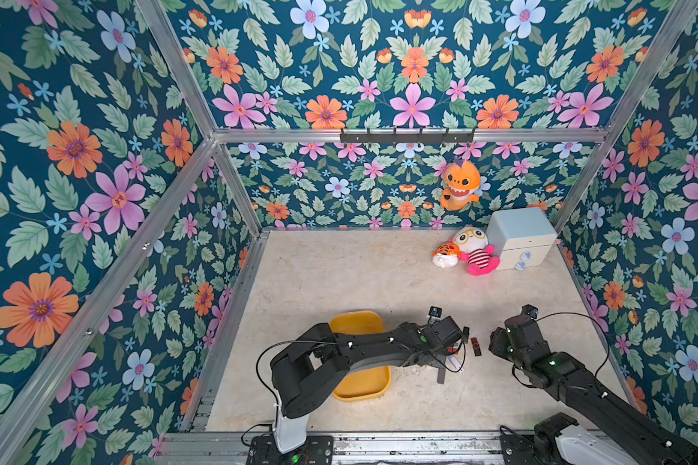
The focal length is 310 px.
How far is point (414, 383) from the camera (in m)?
0.866
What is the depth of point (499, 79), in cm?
84.3
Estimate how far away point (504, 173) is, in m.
1.081
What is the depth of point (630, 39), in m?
0.776
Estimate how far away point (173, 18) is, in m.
0.739
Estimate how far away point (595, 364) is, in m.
0.588
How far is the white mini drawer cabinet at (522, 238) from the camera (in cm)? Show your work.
Edges: (514, 208), (531, 267)
Real span ≈ 21.1 cm
Span in the image = √((531 - 514)² + (267 - 208)²) = 61 px
Depth = focal length · real span / span in the image = 310 · 21.1 / 61 = 107.2 cm
